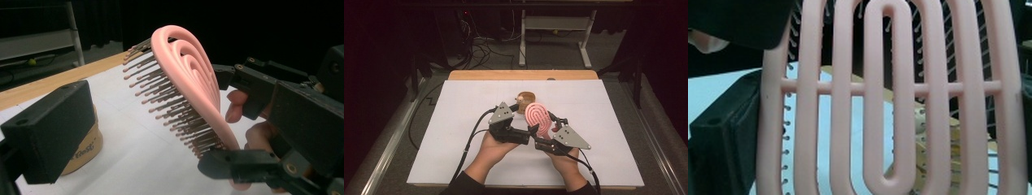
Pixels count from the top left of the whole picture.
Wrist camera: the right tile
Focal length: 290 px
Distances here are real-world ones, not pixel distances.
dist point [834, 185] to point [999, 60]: 5.3 centimeters.
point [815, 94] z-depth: 7.5 centimeters.
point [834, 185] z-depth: 7.3 centimeters.
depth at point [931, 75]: 7.9 centimeters.
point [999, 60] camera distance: 7.5 centimeters.
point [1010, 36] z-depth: 7.6 centimeters.
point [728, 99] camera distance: 7.0 centimeters.
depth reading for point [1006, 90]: 7.4 centimeters.
